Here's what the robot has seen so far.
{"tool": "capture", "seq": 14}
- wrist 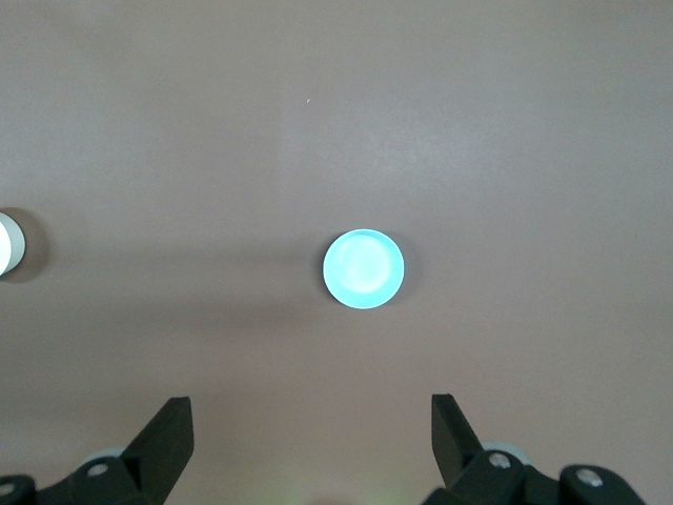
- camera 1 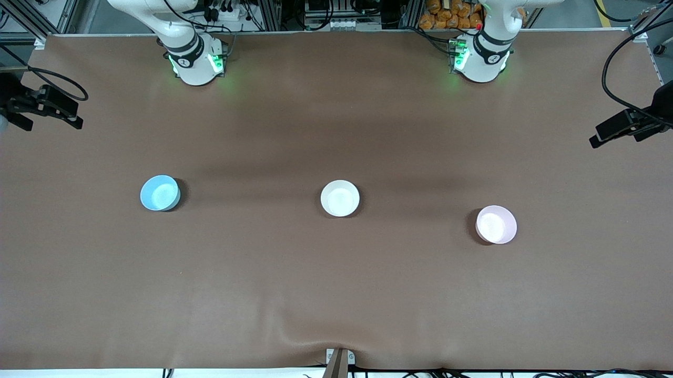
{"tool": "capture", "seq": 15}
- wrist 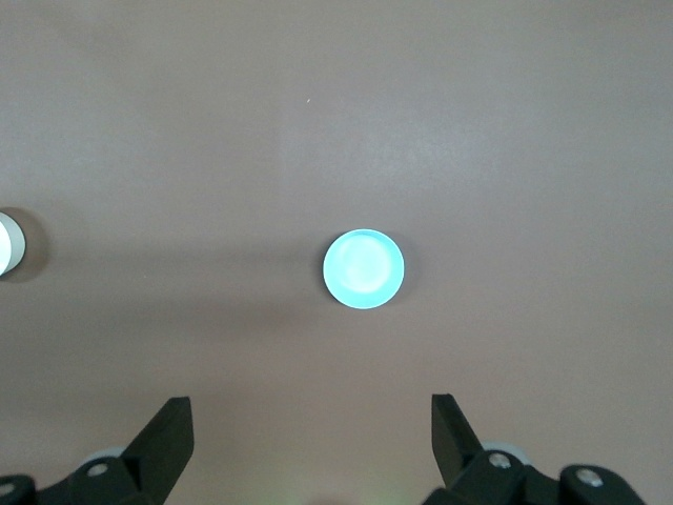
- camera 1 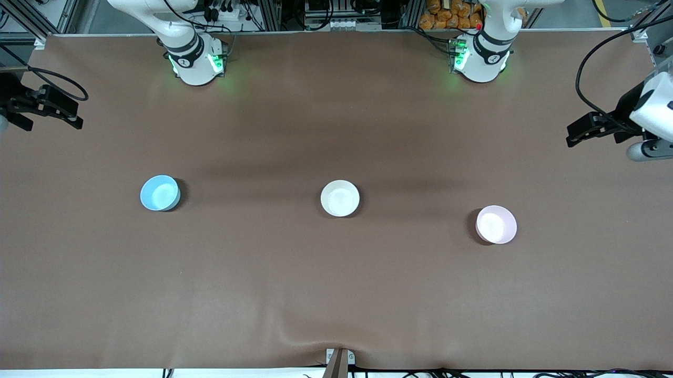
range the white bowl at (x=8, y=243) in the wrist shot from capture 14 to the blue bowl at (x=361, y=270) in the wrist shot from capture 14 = 20.7 inches
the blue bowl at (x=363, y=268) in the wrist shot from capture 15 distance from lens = 24.9 inches
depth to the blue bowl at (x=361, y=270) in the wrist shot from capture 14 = 24.9 inches
